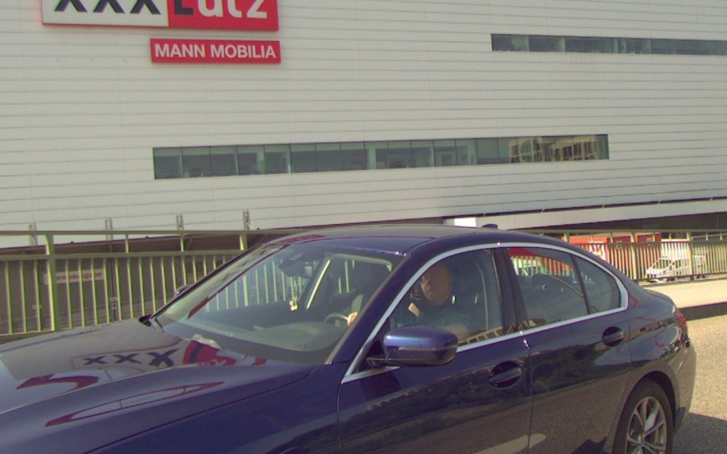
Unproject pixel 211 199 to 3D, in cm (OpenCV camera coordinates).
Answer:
(-1218, -209, 5397)

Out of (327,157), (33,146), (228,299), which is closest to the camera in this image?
(228,299)

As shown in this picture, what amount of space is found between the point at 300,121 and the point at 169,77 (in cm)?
1101

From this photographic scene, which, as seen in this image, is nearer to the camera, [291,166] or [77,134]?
[77,134]

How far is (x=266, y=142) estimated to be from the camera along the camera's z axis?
182ft

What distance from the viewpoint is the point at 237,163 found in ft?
180

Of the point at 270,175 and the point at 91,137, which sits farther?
the point at 270,175

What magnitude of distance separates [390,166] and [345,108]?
6.20 m

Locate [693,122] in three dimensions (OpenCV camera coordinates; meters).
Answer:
(34.05, -10.38, 71.63)

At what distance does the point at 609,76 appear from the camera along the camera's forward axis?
223ft

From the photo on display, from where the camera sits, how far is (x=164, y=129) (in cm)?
5275

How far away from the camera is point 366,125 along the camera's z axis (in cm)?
5885

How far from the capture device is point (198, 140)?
5370 cm

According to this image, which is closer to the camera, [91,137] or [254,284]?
[254,284]

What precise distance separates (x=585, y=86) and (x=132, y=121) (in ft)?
139

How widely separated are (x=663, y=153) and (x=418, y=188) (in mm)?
27550

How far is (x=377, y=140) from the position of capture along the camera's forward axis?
59.2 m

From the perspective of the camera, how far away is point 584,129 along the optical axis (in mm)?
66870

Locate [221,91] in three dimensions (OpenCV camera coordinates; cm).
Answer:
(-1151, -1051, 5439)

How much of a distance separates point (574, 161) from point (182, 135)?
37.1 meters

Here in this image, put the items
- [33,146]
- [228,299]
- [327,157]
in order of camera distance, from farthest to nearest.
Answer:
[327,157] > [33,146] > [228,299]

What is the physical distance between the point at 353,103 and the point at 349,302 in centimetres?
5509

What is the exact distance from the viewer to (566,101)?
66.2m
